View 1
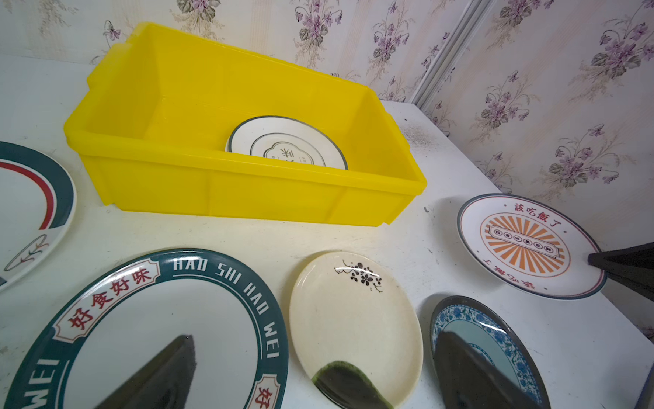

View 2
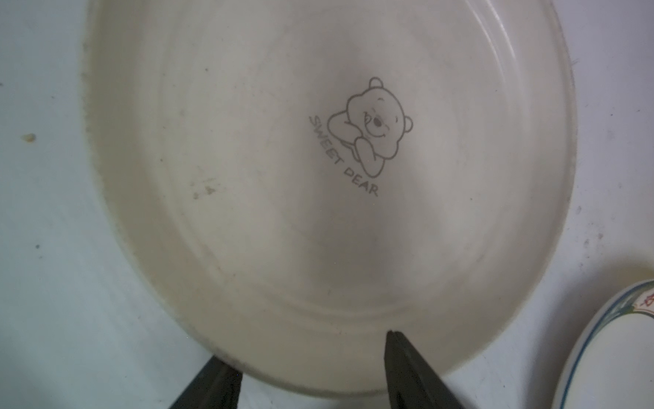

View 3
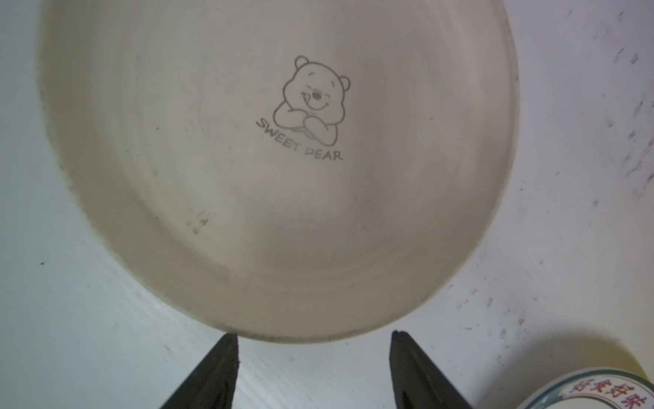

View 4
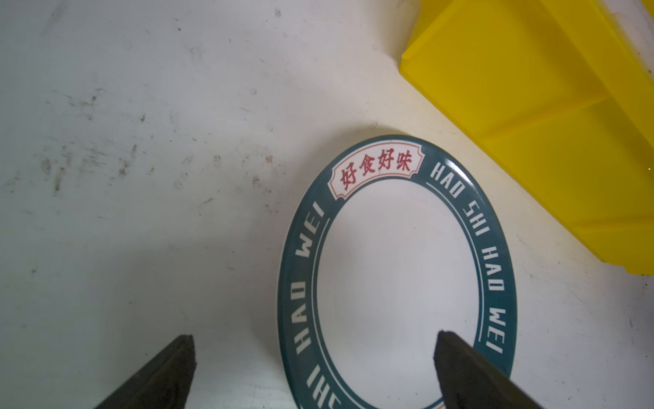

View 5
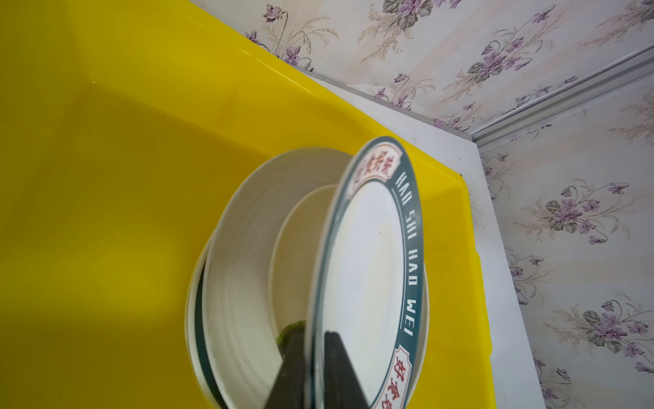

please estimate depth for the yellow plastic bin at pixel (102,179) The yellow plastic bin at pixel (102,179) sits about 7 inches away.
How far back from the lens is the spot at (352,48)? It's 14 inches away.
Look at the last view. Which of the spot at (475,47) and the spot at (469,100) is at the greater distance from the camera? Probably the spot at (469,100).
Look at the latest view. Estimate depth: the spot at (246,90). About 7 inches from the camera.
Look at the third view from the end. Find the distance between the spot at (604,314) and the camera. Close to 7 inches.
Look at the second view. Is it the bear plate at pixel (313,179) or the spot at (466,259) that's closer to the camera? The bear plate at pixel (313,179), I think.
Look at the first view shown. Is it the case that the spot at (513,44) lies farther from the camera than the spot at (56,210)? yes
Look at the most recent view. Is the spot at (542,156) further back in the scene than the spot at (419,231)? yes
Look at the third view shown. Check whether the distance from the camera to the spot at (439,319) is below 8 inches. yes
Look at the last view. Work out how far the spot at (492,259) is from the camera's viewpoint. I'd estimate 20 inches.
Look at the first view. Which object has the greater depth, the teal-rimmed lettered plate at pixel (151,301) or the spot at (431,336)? The spot at (431,336), it's more distant.
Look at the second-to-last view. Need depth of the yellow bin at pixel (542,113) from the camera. 7 inches.
